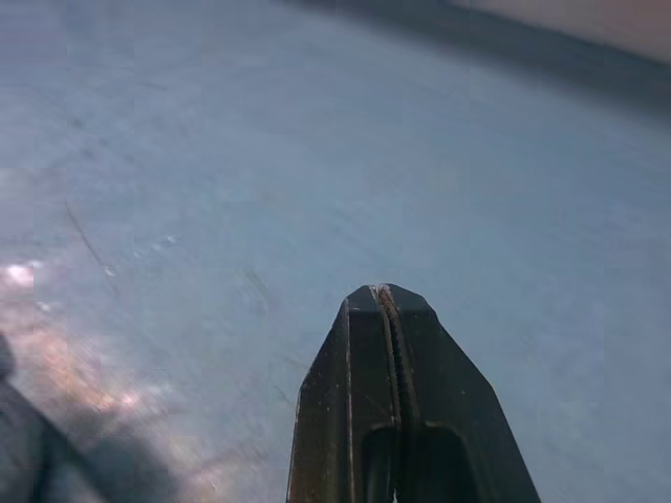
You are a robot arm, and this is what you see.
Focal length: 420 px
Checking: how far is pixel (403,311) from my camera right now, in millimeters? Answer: 82 millimeters
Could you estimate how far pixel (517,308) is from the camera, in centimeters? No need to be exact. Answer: 19 centimeters
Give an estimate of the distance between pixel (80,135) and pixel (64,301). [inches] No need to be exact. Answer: 5 inches
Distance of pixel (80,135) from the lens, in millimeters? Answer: 269 millimeters
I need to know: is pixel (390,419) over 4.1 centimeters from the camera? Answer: yes
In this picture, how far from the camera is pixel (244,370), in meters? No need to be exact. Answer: 0.17 meters
